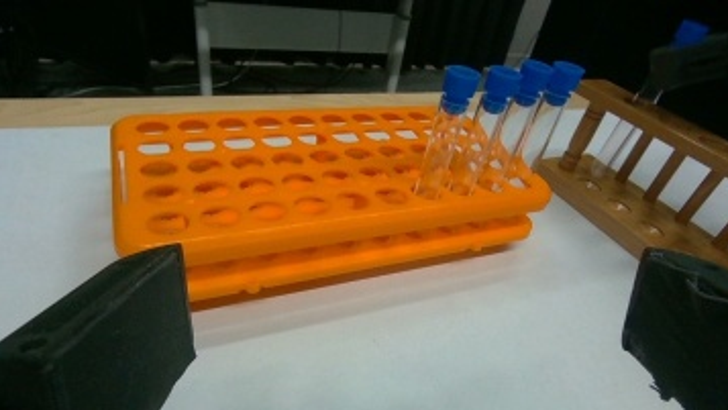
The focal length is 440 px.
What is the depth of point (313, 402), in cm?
19.4
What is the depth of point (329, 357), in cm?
21.3
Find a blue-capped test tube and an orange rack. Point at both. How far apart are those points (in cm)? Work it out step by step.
Blue-capped test tube: pixel (504, 76), depth ≈ 21.2 cm
Orange rack: pixel (274, 188), depth ≈ 23.0 cm
Gap in the image plane ≈ 12.5 cm
Depth gap = 23.0 - 21.2 = 1.8 cm
Distance = sqrt(gap in the image plane^2 + depth gap^2) = sqrt(12.5^2 + 1.8^2) = 12.6 cm
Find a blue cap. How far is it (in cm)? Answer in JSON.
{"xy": [461, 76], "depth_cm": 20.6}
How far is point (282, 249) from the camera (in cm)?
21.2
